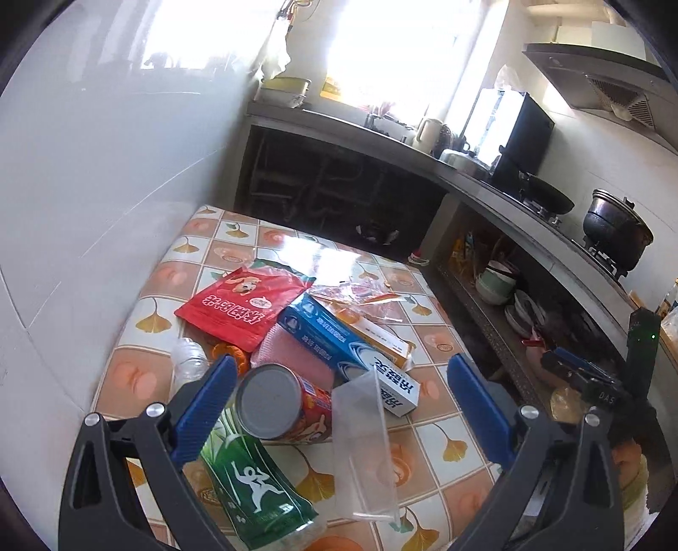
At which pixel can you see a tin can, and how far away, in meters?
(279, 403), 0.180 meters

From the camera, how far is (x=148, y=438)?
50 millimetres

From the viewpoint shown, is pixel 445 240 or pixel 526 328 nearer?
pixel 526 328

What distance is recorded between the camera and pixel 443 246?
3.781ft

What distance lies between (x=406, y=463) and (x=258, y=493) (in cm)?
18.9

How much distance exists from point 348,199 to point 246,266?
117.5cm

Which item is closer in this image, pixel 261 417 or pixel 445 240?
pixel 261 417

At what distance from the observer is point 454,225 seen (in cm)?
109.1

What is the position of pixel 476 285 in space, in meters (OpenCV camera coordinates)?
(0.578, -0.001, 0.991)

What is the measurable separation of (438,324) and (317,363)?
1.033 feet

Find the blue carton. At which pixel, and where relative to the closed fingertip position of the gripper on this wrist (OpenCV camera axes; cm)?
(339, 343), offset (0.1, 3.2, 16.4)

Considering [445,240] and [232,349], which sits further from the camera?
[445,240]

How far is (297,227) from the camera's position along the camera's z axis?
161.6 cm

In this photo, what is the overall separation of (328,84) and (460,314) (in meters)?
1.56

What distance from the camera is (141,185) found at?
275 millimetres

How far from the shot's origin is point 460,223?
42.76 inches

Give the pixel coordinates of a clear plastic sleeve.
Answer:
(364, 445)

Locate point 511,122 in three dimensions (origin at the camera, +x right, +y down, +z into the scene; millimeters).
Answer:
(872, -824, 907)

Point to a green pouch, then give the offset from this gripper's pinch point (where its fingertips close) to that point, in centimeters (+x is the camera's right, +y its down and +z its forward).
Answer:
(254, 479), offset (-6.2, 10.9, 1.6)

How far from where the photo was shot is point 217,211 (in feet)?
1.95

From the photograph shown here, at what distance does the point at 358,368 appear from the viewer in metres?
0.29

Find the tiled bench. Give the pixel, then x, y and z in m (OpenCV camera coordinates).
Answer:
(440, 462), at (0.130, 0.226, 0.258)
